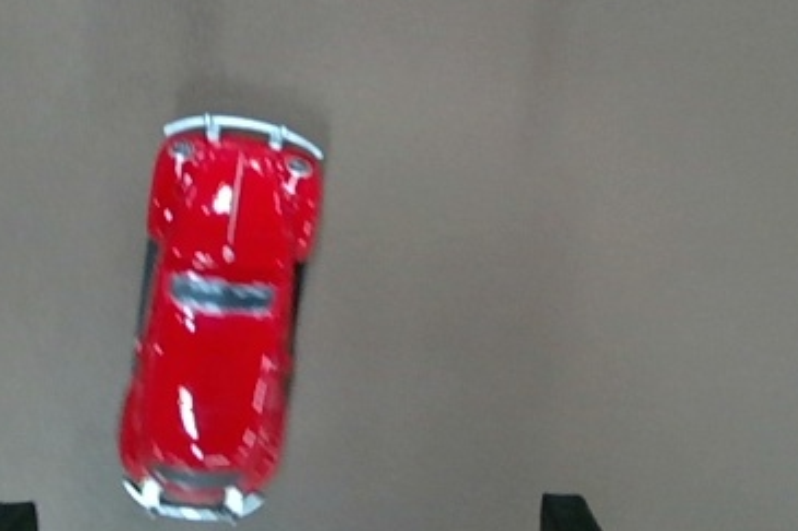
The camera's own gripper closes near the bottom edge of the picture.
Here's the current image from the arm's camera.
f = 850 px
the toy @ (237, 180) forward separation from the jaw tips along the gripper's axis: 5.7 cm
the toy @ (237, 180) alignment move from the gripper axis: 1.8 cm left / 6.1 cm up
